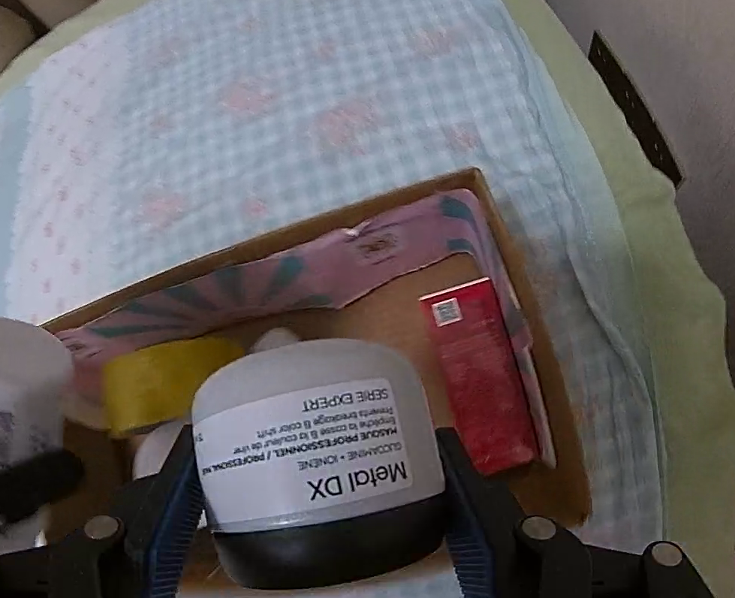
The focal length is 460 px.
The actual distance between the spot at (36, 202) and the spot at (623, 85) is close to 0.743 metres.
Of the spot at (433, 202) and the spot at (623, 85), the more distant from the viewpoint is the spot at (623, 85).
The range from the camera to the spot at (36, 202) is 0.411 metres.
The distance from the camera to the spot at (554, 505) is 0.186 metres.
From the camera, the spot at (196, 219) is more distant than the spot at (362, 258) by 0.094 metres.
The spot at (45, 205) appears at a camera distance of 0.405 metres.
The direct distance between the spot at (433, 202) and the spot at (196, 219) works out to 0.213 metres.
